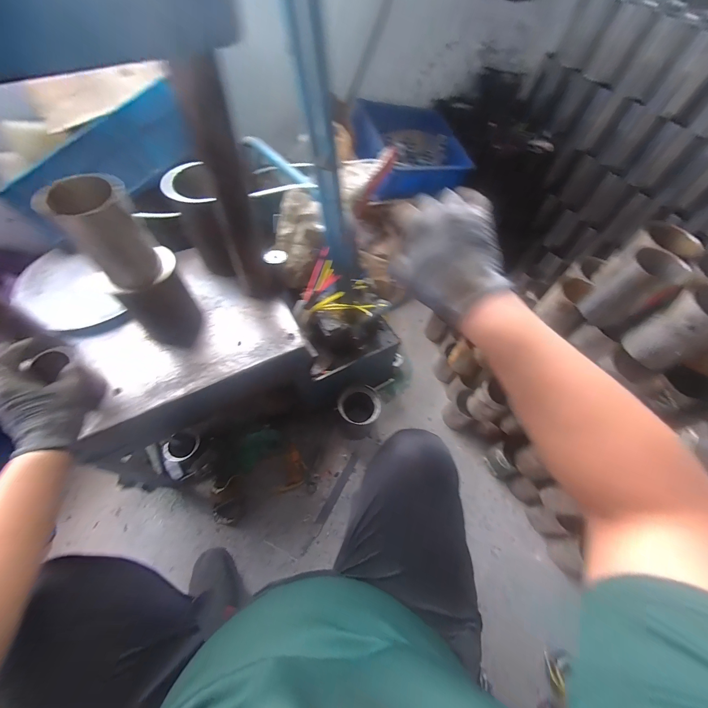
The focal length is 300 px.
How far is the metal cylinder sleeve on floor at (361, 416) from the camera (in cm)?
91.7
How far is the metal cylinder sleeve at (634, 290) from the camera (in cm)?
56.5
